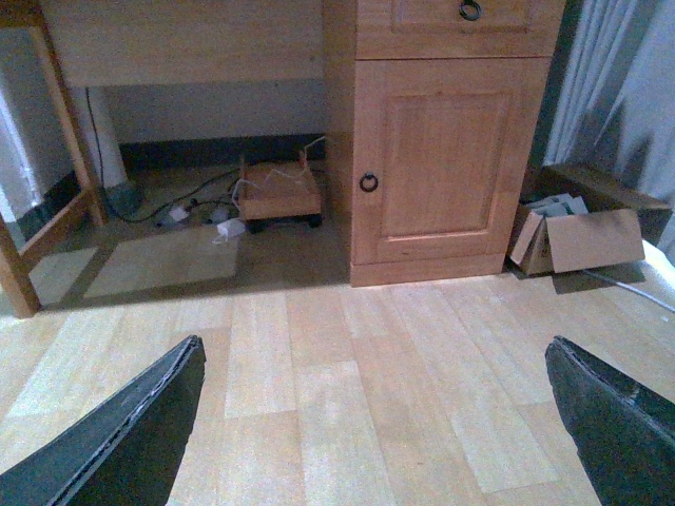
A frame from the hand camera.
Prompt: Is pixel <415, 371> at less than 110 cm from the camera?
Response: Yes.

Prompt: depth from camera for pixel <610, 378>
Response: 8.2 cm.

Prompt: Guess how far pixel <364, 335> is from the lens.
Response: 90.5 cm.

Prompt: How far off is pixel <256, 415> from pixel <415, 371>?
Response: 30.8 cm.

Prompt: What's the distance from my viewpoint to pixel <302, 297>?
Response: 102.2 cm.

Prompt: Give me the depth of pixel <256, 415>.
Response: 73.1 cm.

